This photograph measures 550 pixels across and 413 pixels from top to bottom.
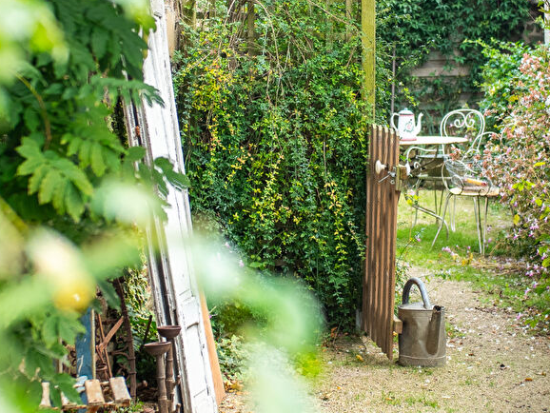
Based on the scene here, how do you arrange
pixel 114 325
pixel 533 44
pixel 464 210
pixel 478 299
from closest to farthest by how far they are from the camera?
1. pixel 114 325
2. pixel 478 299
3. pixel 464 210
4. pixel 533 44

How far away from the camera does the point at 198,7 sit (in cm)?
505

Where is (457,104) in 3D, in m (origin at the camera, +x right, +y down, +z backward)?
(2.38, -1.33, -10.59)

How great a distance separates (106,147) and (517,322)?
441cm

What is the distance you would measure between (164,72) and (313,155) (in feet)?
4.02

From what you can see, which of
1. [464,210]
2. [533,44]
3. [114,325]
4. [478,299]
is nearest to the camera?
[114,325]

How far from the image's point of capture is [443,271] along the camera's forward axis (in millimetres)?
6727

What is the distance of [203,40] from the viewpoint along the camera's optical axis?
4.96 m

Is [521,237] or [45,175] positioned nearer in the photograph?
[45,175]

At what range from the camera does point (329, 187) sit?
16.7 feet

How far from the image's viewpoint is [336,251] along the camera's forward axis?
5.22 metres

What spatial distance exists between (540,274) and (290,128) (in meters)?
2.25

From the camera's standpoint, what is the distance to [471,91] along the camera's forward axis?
34.5 ft

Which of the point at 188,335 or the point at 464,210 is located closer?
the point at 188,335

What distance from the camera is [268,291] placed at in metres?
0.57

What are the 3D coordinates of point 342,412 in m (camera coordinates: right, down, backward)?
(0.35, 1.03, -4.38)

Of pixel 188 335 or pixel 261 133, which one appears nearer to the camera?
pixel 188 335

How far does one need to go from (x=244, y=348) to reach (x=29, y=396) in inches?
114

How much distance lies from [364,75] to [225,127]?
3.06 ft

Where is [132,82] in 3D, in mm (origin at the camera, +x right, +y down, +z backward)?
(-319, -283, -1886)

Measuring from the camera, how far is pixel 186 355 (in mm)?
4097

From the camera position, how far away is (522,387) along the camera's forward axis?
184 inches

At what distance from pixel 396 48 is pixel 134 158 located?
8.74 metres
